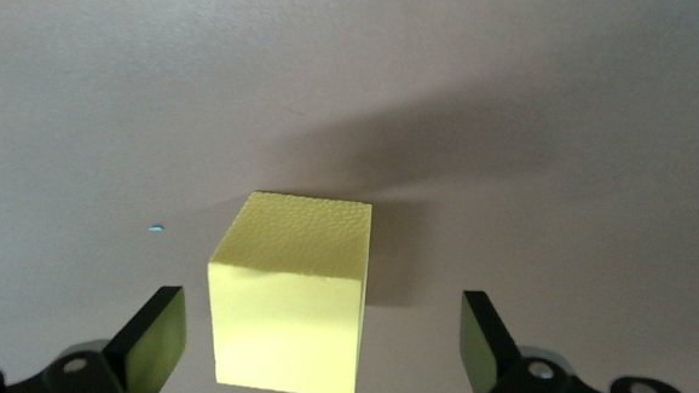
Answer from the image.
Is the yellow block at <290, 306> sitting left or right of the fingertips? left
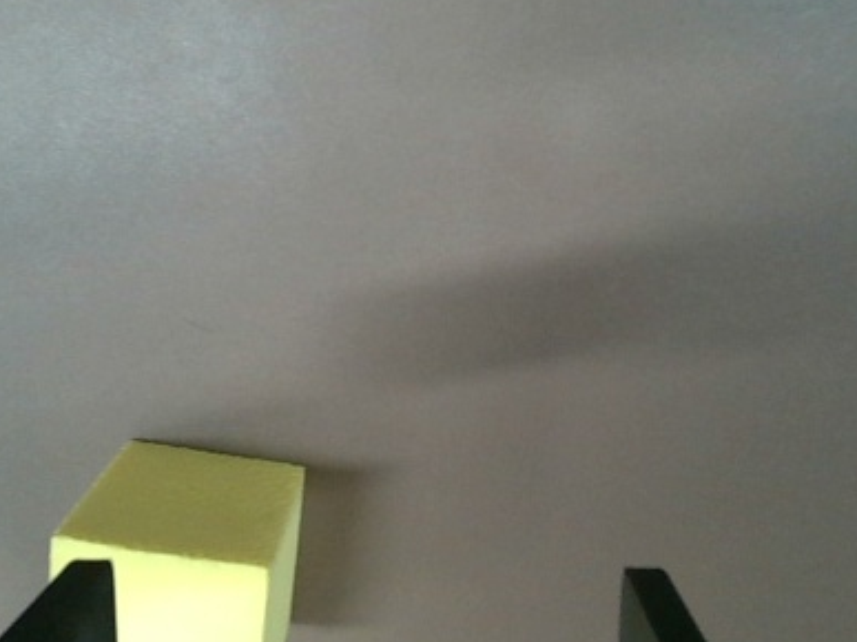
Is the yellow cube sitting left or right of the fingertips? left
